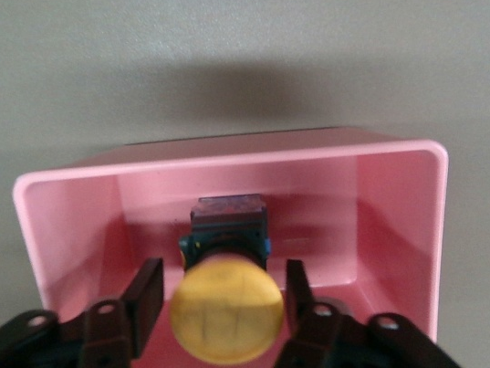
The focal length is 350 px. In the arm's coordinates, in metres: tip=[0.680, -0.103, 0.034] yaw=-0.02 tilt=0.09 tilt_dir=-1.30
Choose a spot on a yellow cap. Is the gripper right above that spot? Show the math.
Yellow cap: at (227, 303)
Where the gripper would land: (226, 278)
Offset right in the image ≈ 0.002 m
Offset up in the image ≈ 0.017 m, ignoring height (the point only appears below the landing spot because of the viewpoint)
Image right, in the arm's axes = (cos(yaw), sin(yaw)) = (cos(-0.02), sin(-0.02)) = (1.000, -0.020)
Image up, in the arm's axes = (-sin(yaw), cos(yaw)) = (0.020, 1.000)
Move = offset right × image right + offset up × image up = 0.002 × (1.000, -0.020) + 0.017 × (0.020, 1.000) = (0.002, 0.017) m
Target = tip + move = (0.680, -0.103) + (0.002, 0.017) = (0.682, -0.086) m
Length of the move = √(0.002² + 0.017²) = 0.017 m
Lined up (within 0.02 m)? 0.017 < 0.02, so yes
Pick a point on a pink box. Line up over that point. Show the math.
Pink box: at (353, 196)
Where the gripper would land: (226, 278)
Offset right in the image ≈ 0.071 m
Offset up in the image ≈ 0.025 m
Image right, in the arm's axes = (cos(yaw), sin(yaw)) = (cos(-0.02), sin(-0.02)) = (1.000, -0.020)
Image up, in the arm's axes = (-sin(yaw), cos(yaw)) = (0.020, 1.000)
Move = offset right × image right + offset up × image up = 0.071 × (1.000, -0.020) + 0.025 × (0.020, 1.000) = (0.071, 0.024) m
Target = tip + move = (0.680, -0.103) + (0.071, 0.024) = (0.751, -0.079) m
Length of the move = √(0.071² + 0.024²) = 0.075 m
Already lined up (within 0.02 m)? 0.075 ≥ 0.02, so no
